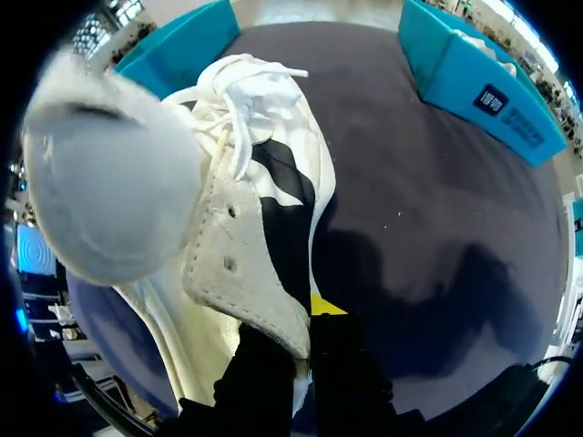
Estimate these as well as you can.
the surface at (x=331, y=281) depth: 18.1 centimeters
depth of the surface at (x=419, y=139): 20.0 centimeters
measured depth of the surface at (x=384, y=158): 19.9 centimeters
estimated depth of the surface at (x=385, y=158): 19.9 centimeters
